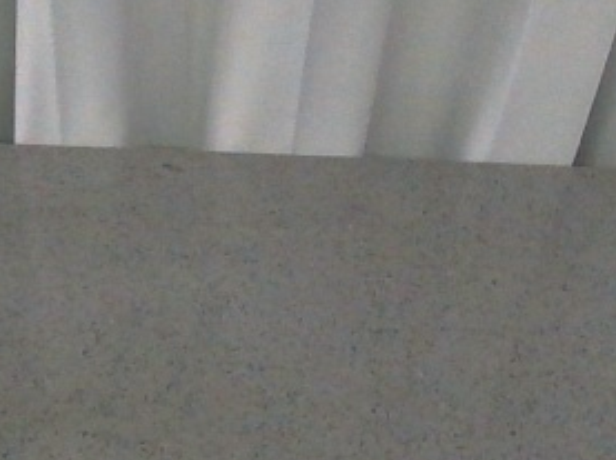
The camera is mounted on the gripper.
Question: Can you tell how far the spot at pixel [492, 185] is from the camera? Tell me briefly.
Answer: Around 27 inches.

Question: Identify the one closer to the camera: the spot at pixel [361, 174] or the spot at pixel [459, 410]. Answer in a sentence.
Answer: It's the spot at pixel [459, 410].

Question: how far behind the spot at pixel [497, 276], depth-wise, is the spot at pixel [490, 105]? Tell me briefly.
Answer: Looks like 4 inches.

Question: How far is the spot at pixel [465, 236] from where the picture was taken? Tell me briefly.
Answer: Somewhere near 24 inches.

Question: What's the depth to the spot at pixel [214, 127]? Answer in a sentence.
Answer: It's roughly 26 inches from the lens.

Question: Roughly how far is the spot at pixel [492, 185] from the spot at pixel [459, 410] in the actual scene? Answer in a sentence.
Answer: The distance is about 9 inches.

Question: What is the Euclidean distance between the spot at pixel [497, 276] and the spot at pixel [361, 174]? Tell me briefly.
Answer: About 5 inches apart.

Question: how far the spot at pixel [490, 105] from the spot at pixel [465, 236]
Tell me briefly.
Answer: Around 5 inches.

